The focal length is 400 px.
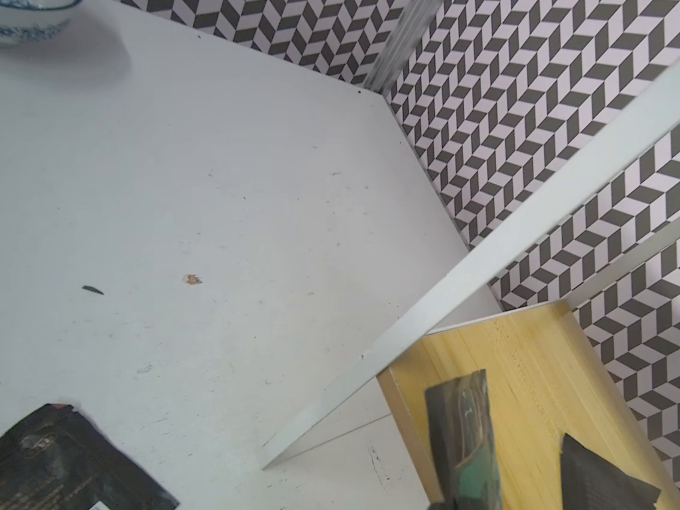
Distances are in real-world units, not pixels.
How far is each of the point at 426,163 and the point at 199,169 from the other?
365 millimetres

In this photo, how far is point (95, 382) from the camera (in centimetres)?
28.9

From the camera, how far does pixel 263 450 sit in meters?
0.287

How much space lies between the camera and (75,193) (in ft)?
1.196

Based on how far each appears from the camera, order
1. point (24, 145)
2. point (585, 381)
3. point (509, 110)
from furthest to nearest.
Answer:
point (509, 110) → point (24, 145) → point (585, 381)

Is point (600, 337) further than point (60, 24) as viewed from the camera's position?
Yes

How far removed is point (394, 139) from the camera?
694 millimetres

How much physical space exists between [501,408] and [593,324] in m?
0.365

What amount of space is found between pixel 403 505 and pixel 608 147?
315 mm

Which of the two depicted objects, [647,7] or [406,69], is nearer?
[647,7]

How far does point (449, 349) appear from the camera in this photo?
196mm

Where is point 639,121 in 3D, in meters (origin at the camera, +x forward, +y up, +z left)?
(0.090, 0.032, -0.076)

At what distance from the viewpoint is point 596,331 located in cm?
45.4

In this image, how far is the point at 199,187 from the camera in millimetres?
429

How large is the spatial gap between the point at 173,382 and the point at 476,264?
0.247m

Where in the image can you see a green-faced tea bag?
[464, 438]

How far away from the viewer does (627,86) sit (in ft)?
1.336

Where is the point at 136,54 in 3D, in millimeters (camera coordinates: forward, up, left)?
(502, 194, 204)
